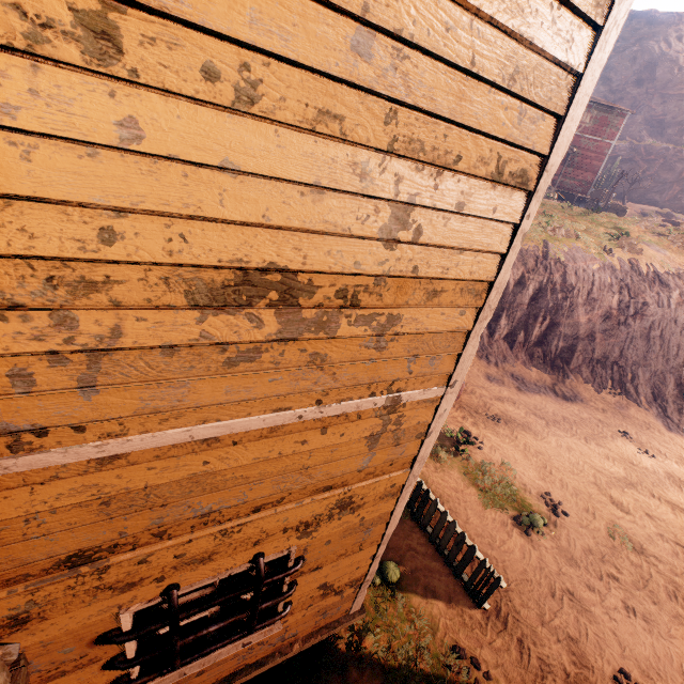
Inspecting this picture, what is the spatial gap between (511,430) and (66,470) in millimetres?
12138

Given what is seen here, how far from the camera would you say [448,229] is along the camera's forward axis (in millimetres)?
2160

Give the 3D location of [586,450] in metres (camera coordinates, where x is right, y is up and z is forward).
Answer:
(8.04, -3.57, 11.27)

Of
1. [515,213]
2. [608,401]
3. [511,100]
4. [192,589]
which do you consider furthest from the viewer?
[608,401]

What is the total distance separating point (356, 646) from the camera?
521 centimetres

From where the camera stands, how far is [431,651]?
558cm

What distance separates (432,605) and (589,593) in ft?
11.5

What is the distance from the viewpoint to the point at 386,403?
2771 mm

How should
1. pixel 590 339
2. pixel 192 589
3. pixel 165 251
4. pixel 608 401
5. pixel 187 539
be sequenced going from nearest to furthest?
pixel 165 251 → pixel 187 539 → pixel 192 589 → pixel 608 401 → pixel 590 339

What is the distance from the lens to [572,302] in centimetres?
1588

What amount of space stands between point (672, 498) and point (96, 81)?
48.5ft

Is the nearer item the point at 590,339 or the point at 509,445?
the point at 509,445

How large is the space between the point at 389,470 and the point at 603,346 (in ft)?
54.8

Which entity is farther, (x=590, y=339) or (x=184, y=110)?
(x=590, y=339)

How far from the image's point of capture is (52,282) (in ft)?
4.49

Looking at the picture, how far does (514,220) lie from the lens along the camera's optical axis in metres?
2.38

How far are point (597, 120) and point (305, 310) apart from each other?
36.3m

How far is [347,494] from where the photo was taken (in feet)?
10.6

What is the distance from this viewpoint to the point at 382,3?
1395mm

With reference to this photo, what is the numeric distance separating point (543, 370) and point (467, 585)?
38.2ft

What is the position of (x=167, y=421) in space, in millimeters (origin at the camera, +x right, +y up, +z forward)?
(-992, -452, 1941)

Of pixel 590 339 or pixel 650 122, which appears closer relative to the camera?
pixel 590 339

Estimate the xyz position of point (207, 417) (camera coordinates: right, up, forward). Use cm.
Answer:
(-81, -45, 205)
